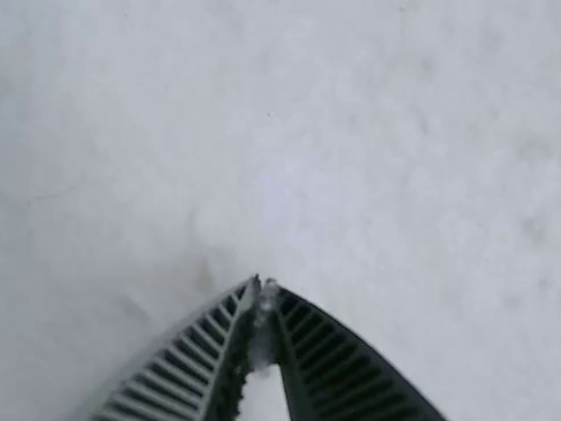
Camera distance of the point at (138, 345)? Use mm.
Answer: 133 mm
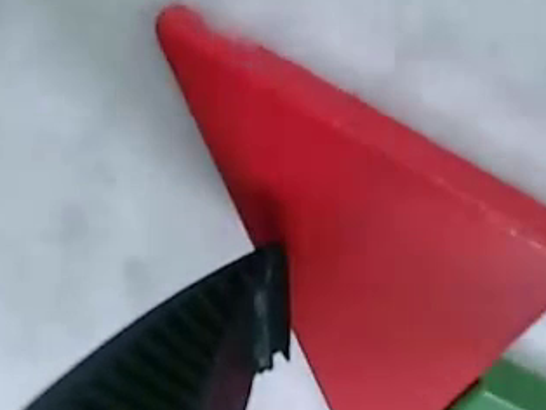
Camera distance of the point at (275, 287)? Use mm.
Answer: 124 mm
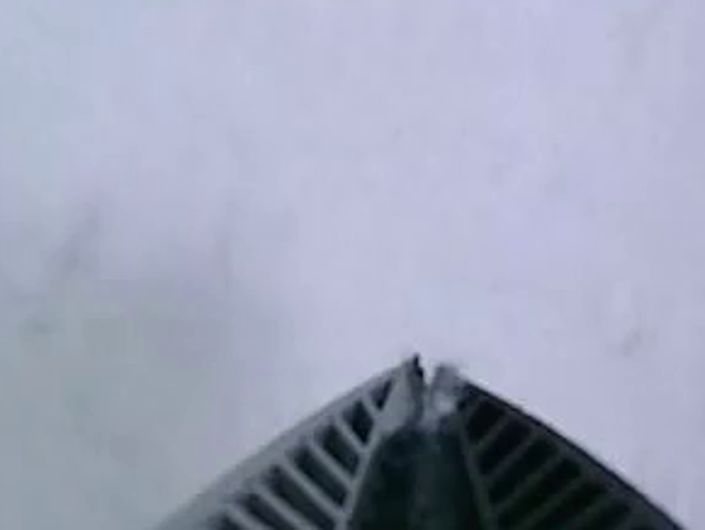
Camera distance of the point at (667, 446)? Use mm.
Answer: 154 mm
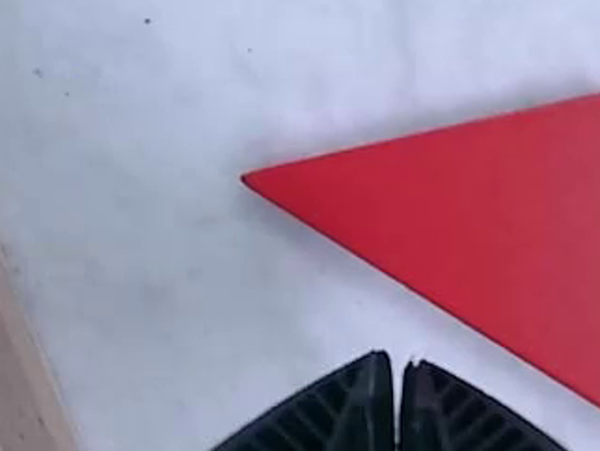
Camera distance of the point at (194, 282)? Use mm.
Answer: 174 mm
